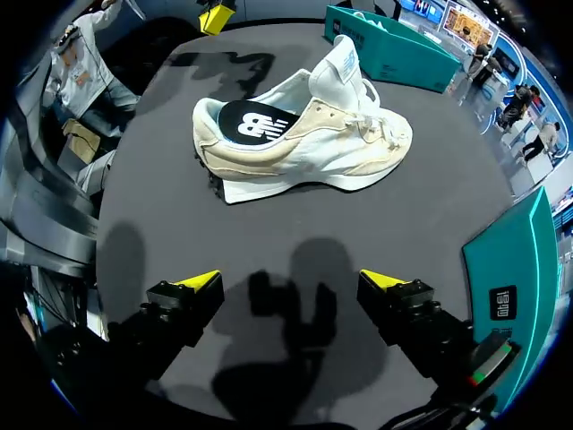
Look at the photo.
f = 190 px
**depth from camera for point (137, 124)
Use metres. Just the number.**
0.304

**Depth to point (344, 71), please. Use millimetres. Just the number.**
119

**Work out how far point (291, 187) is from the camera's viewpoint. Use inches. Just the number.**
9.5

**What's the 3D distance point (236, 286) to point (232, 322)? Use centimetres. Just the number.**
4.4

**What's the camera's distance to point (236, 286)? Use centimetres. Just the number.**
19.4

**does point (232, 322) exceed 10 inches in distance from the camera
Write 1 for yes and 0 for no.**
0

